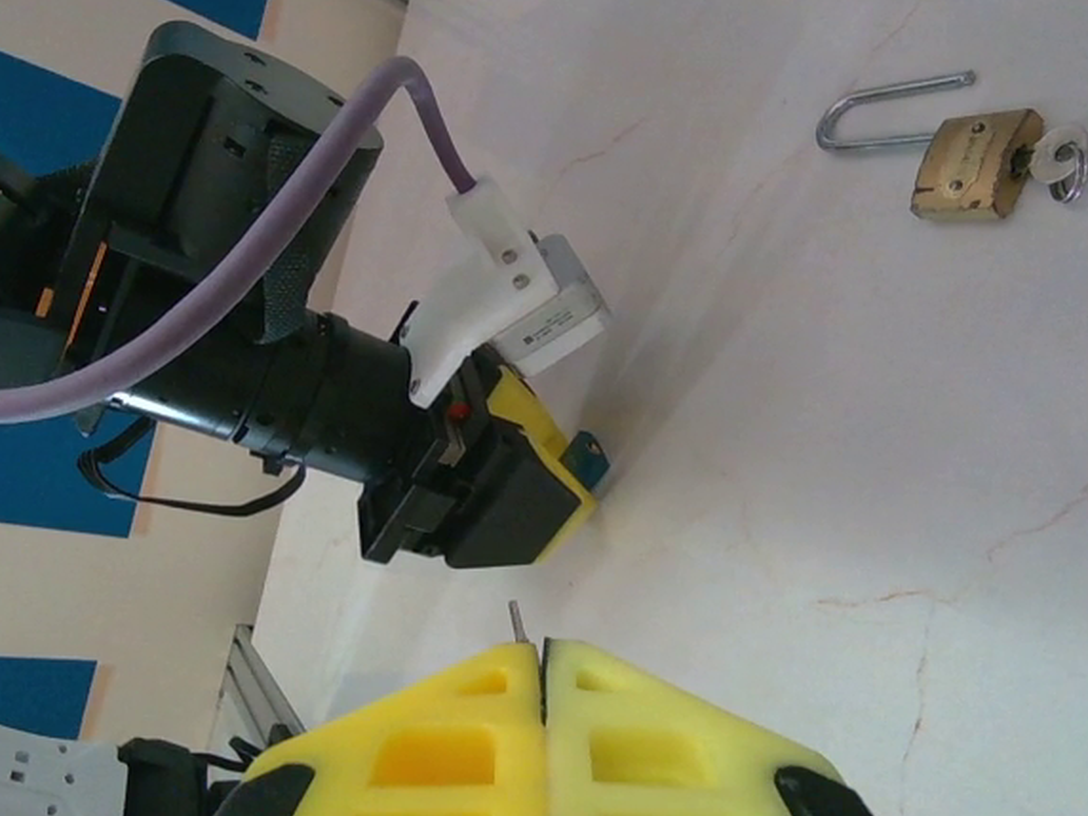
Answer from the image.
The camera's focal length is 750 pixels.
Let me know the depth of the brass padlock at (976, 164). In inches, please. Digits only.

8.3

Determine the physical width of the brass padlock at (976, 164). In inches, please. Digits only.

1.1

